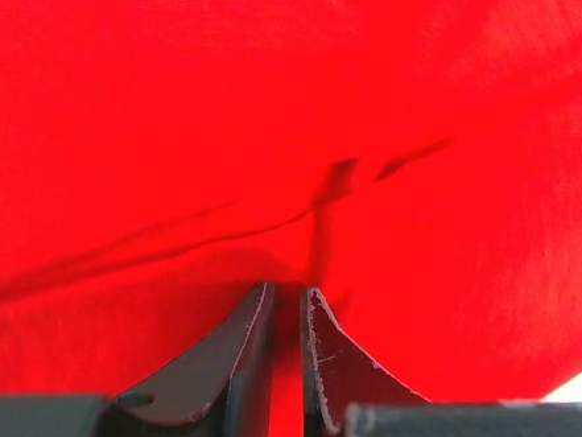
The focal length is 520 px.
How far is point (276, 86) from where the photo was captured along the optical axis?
13.8cm

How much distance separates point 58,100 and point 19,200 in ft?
0.088

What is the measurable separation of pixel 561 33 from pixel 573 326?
96mm

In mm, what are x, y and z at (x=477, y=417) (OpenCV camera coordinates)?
(13, 13, 34)

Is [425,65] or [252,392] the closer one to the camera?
[252,392]

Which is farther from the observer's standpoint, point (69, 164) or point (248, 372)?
point (69, 164)

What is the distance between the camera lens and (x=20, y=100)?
5.07 inches

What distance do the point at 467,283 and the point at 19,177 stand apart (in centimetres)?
13.1

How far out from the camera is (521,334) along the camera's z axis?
0.167 m

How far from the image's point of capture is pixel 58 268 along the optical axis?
0.447 feet

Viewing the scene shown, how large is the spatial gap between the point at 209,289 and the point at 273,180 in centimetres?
3.5

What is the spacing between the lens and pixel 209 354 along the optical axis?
0.094 m

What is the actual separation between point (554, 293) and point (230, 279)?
0.106 m

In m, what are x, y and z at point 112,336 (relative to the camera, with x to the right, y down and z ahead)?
(-0.048, 0.032, 0.142)

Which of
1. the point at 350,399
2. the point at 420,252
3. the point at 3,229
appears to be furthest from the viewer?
the point at 420,252

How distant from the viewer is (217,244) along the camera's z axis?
0.142 metres

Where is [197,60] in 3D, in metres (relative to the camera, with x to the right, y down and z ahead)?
(-0.024, -0.041, 0.135)

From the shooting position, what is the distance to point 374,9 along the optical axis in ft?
0.453

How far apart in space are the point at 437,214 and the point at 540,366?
69 millimetres

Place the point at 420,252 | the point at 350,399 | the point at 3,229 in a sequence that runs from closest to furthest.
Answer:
the point at 350,399, the point at 3,229, the point at 420,252

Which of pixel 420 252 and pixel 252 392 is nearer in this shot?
pixel 252 392

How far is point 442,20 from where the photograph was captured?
0.459 feet

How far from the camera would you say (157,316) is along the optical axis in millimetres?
142
